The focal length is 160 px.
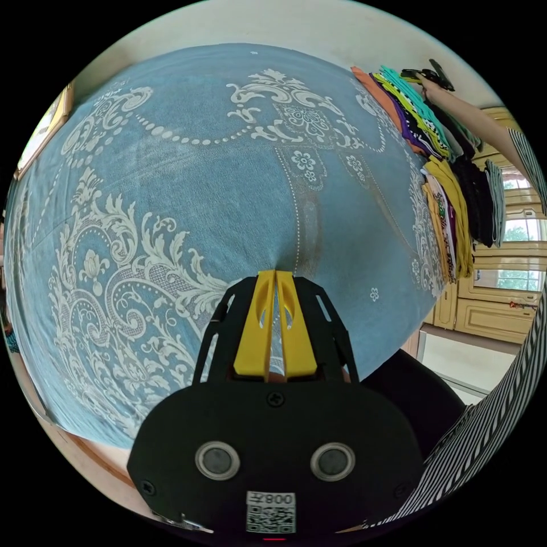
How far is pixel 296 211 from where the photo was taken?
11.23 inches

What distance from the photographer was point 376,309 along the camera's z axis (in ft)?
1.182

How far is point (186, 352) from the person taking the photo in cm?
23.2

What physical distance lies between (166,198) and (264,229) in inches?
7.17

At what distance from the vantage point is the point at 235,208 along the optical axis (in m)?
0.252

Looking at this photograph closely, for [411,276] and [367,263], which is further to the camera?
[411,276]

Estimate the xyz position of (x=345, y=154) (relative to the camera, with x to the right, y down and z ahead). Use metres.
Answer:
(0.185, -0.330, 0.326)

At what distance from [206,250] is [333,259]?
9.48 inches

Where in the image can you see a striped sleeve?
(496, 411)

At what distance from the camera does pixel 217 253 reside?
0.247 m

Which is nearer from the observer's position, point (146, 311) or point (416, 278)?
point (146, 311)

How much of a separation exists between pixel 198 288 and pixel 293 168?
0.951 feet

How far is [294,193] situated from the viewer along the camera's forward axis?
0.930 ft

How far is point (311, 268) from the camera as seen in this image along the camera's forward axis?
0.976 ft

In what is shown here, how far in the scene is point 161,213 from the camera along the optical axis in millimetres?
213

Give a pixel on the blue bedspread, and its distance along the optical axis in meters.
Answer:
(200, 188), 0.231 meters

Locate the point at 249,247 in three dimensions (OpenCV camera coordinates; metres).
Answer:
(-0.043, -0.053, 0.262)

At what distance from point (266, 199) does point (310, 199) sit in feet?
0.300

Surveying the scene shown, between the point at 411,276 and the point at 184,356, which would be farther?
the point at 411,276
